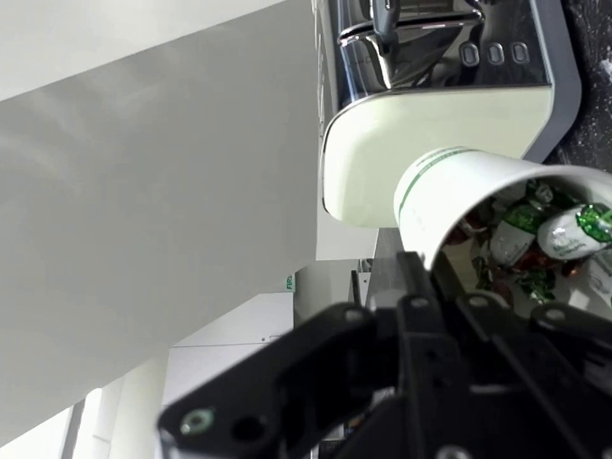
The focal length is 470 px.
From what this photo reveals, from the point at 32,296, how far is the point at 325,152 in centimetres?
65.3

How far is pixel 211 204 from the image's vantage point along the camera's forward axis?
3.011 feet

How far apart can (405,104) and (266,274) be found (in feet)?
3.255

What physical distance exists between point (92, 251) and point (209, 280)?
0.327 m

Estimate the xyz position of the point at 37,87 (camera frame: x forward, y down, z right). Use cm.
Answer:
(56.6, -16.5, -31.1)

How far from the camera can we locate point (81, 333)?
92.6 cm

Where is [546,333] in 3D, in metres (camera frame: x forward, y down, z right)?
(0.112, 0.026, 0.059)

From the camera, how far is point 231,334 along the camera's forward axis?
4.077m

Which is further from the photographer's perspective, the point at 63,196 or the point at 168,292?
the point at 168,292

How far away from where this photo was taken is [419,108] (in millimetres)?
306

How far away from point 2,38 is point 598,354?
724 millimetres

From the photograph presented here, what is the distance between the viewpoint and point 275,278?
1317 millimetres

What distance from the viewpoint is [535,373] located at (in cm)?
8.9

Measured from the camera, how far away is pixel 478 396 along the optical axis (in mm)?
88

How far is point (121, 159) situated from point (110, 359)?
522 mm

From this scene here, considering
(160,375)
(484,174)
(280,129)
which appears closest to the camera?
(484,174)

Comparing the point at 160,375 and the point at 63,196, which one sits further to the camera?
the point at 160,375

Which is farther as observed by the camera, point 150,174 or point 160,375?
point 160,375

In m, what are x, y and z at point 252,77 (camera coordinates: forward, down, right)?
(0.768, -0.247, -0.086)

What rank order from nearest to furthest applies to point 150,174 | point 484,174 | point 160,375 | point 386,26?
1. point 484,174
2. point 386,26
3. point 150,174
4. point 160,375

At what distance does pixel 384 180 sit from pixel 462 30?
0.122 m

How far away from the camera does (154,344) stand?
3.645ft

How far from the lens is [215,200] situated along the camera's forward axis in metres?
0.917
